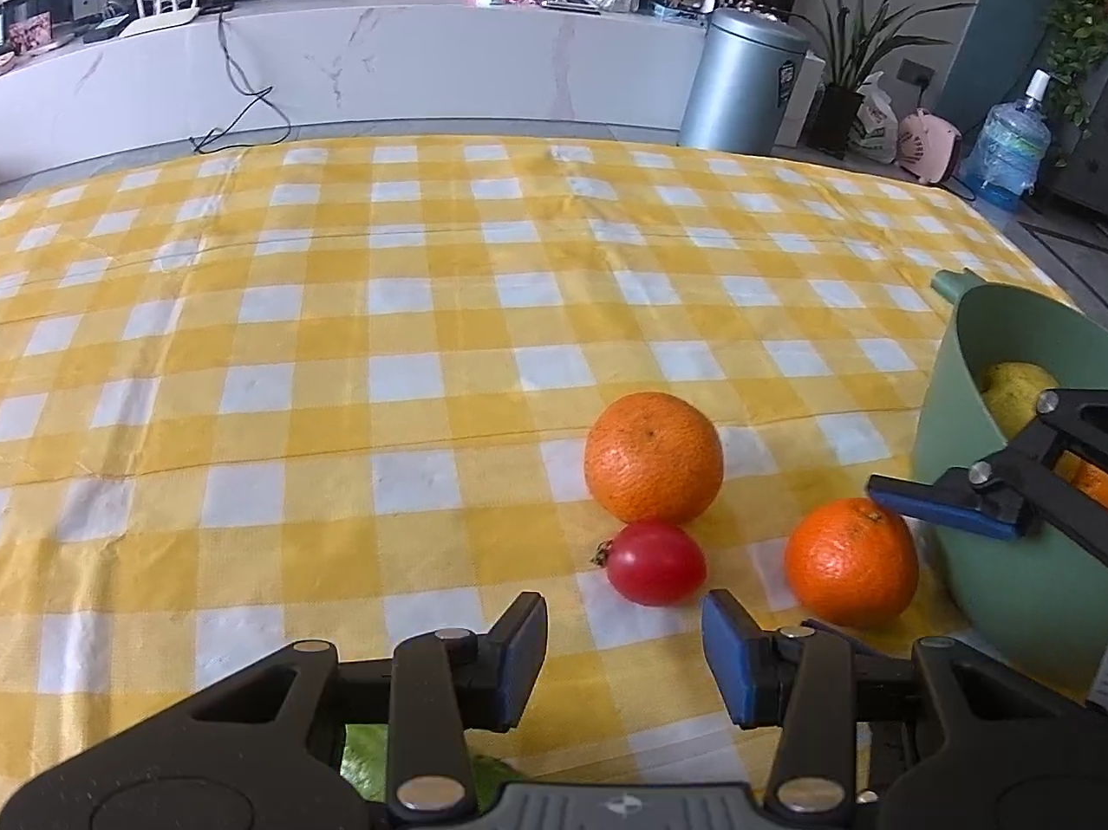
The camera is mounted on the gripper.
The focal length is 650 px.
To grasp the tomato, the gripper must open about 1.1 inches.
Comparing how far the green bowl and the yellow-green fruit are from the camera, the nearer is the green bowl.
